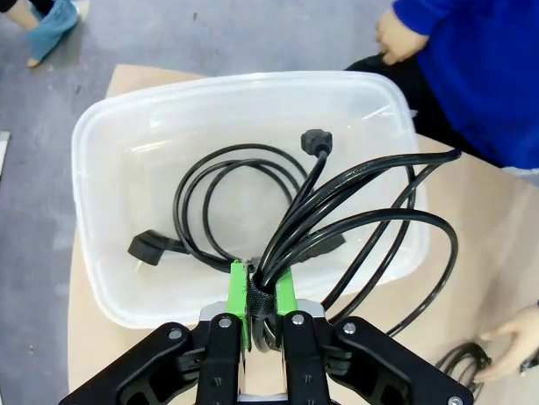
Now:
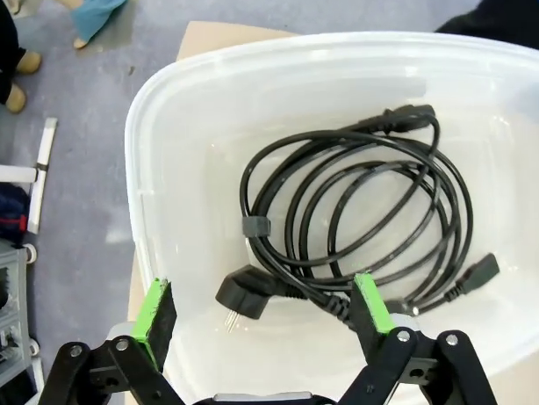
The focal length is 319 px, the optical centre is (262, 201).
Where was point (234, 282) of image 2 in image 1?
[140, 240]
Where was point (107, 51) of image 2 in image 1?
[57, 70]
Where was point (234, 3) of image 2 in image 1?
[173, 28]
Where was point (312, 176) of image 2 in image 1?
[190, 170]
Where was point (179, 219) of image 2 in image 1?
[104, 196]
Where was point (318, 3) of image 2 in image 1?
[248, 28]
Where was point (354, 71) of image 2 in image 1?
[205, 103]
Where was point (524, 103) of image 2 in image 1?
[355, 113]
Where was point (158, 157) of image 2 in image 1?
[92, 156]
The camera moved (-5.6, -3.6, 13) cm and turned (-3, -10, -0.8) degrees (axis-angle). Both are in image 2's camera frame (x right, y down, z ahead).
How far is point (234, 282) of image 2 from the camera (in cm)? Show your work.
In image 1: (140, 240)
Lens distortion: too large to triangulate
Estimated depth ≈ 21.9 cm
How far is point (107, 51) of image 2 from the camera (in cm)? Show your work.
In image 1: (57, 70)
Lens distortion: too large to triangulate
Estimated depth ≈ 115.0 cm
